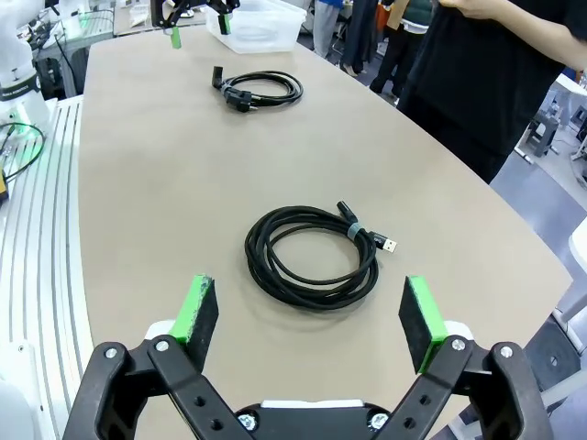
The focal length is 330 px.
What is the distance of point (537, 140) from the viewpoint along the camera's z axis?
272.2 centimetres

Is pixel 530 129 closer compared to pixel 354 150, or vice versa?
pixel 354 150

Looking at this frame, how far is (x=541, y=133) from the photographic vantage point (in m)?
2.694

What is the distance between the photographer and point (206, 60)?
2.309 ft

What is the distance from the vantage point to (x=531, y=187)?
2.216m

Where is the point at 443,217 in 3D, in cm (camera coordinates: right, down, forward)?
(20.5, -1.3, 42.3)

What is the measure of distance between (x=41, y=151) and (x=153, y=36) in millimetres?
495

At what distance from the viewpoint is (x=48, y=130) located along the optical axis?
0.695m

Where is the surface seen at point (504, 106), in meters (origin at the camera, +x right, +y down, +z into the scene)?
(0.444, -0.255, 0.564)

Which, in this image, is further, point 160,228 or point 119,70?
point 119,70

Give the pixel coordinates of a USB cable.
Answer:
(312,256)

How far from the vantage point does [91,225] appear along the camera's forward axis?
33.7 centimetres

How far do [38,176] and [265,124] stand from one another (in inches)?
21.07

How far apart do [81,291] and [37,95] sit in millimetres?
626

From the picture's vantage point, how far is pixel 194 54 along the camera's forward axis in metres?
0.730

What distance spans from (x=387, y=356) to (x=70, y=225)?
1.826ft

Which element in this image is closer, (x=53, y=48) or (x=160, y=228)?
(x=160, y=228)

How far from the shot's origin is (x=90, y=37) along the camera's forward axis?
4.393 ft
